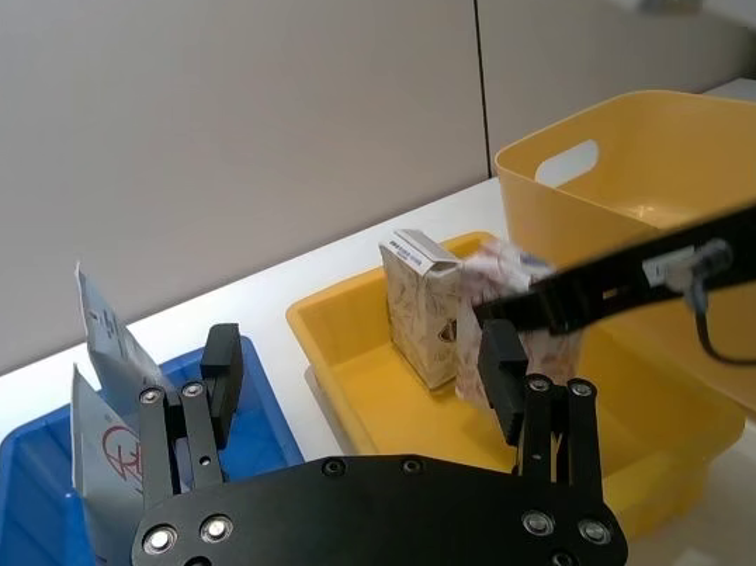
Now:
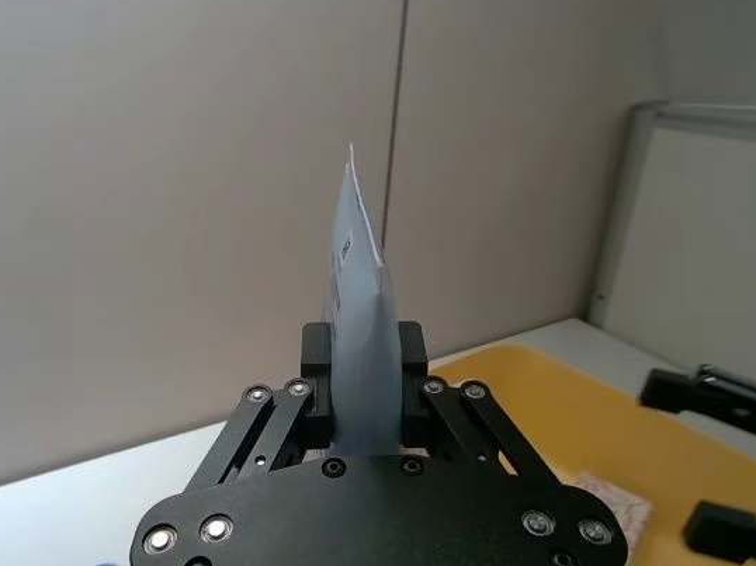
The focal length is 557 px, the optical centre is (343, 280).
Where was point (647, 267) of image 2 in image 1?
out of view
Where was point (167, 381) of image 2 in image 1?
[298, 188]
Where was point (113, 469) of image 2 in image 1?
[266, 275]
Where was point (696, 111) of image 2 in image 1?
out of view
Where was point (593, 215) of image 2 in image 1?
out of view
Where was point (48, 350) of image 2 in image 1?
[183, 166]
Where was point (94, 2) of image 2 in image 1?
out of view
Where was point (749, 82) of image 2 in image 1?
out of view
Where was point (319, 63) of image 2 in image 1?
out of view
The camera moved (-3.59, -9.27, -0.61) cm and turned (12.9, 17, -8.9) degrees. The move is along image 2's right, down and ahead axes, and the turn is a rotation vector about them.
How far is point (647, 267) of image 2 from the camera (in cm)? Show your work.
In image 1: out of view, so can't triangulate
Depth ≈ 82.2 cm
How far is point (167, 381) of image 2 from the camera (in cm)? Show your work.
In image 1: (298, 188)
Lens distortion: small
Corrected for the turn = (298, 188) rotated by (-12.9, -17, 8.9) degrees = (130, 293)
Parallax in y = 293 − 381 = -88 px
Pixels from centre = 293 − 280 = 13 px
Depth = (focal length × move down − pixels from centre × move ahead) ÷ parallax = (557 × (-9.27) − 13 × (-0.61)) ÷ (-88) = (-5163.39 − (-7.93)) ÷ (-88) = -5155.46 ÷ (-88) = 58.6 cm
